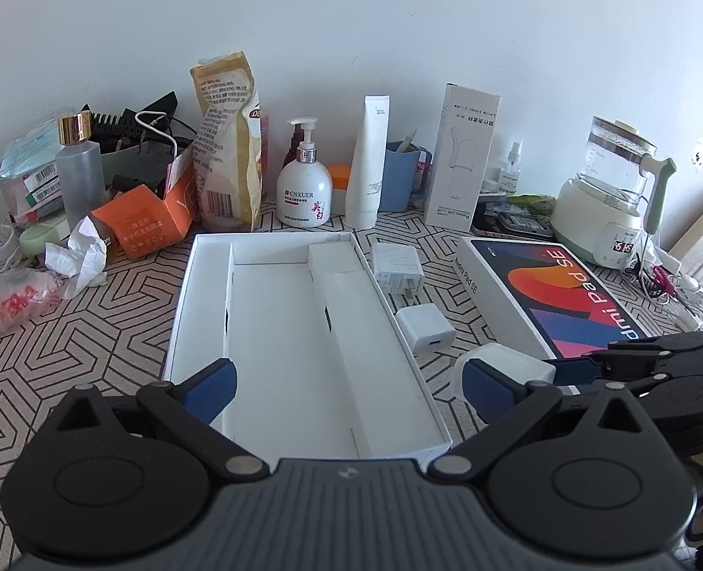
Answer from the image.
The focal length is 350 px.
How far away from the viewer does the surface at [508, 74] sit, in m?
Approx. 0.498 meters

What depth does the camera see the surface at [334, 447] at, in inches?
Approx. 8.8 inches

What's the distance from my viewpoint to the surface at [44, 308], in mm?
Approx. 267 millimeters

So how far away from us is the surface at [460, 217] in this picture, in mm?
Approx. 517 millimeters

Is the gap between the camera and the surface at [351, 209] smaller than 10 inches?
No

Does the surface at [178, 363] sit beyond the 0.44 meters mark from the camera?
No

